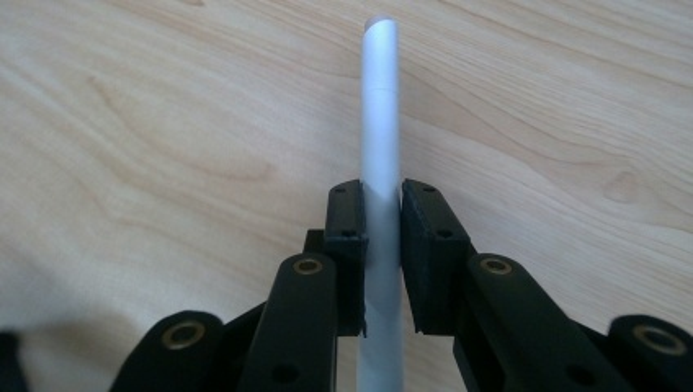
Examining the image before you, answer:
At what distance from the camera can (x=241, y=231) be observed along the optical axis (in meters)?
0.141

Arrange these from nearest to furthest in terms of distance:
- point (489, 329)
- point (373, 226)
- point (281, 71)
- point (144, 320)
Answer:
point (489, 329), point (373, 226), point (144, 320), point (281, 71)

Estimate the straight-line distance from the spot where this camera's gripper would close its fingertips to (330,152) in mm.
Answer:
46

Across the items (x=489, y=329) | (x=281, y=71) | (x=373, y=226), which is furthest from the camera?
(x=281, y=71)

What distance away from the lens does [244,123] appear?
0.503 feet

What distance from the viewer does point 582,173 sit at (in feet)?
0.470

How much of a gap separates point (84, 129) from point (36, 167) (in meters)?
0.024

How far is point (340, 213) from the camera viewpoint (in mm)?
88

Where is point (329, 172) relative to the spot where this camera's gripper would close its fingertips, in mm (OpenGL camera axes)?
(-16, 16, -34)

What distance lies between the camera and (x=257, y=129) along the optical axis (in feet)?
0.500

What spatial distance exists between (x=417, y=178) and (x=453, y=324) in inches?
2.92

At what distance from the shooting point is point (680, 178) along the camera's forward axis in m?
0.142

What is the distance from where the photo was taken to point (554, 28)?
16.2 cm

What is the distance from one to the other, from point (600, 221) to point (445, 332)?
0.324 ft

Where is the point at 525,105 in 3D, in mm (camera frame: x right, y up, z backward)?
(77, 39, -152)

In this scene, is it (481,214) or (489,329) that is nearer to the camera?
(489,329)

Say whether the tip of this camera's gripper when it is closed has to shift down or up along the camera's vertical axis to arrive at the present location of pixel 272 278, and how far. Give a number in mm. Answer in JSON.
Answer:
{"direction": "down", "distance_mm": 25}

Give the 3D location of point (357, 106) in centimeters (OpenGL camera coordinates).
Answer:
(0.5, 3.8, -15.4)

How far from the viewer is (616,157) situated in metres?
0.145

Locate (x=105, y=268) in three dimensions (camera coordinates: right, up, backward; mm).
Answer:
(-94, -29, -138)

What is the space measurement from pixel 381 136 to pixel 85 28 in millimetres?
159

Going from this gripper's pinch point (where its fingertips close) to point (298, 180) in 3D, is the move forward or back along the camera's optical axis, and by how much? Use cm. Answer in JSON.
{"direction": "forward", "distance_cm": 3.4}

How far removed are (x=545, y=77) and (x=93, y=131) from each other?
19.9 cm

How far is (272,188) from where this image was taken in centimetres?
14.5

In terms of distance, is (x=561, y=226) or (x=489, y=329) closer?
(x=489, y=329)

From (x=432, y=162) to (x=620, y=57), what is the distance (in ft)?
0.326
